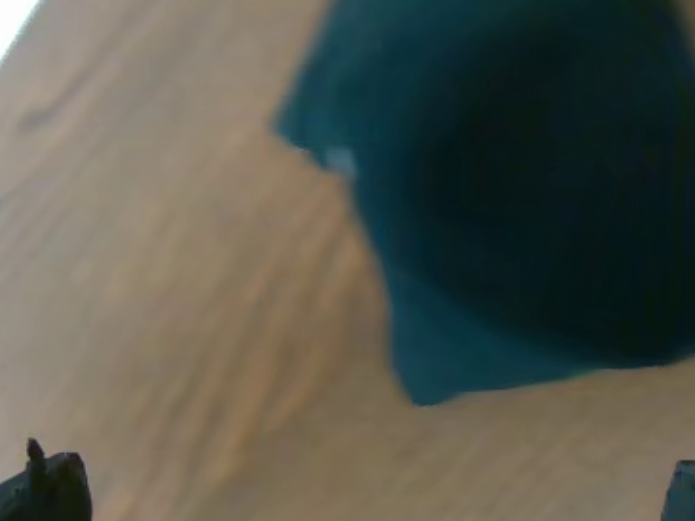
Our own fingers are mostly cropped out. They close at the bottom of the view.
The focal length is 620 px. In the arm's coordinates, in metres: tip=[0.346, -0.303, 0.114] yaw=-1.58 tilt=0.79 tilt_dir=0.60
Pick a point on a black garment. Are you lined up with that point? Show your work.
Black garment: pixel (502, 94)
Going straight down, the gripper lands at: (566, 455)
Error right in the image: about -0.011 m
Error up in the image: about 0.121 m
Image right, in the arm's axes = (cos(yaw), sin(yaw)) = (cos(-1.58), sin(-1.58)) = (-0.009, -1.000)
Image up, in the arm's axes = (-sin(yaw), cos(yaw)) = (1.000, -0.009)
Move = error right * image right + error up * image up = -0.011 * (-0.009, -1.000) + 0.121 * (1.000, -0.009) = (0.121, 0.010) m
Target = tip + move = (0.346, -0.303) + (0.121, 0.010) = (0.467, -0.293) m
Length of the move = sqrt(0.121^2 + 0.010^2) = 0.121 m
Lined up (within 0.02 m)? 0.121 >= 0.02, so no
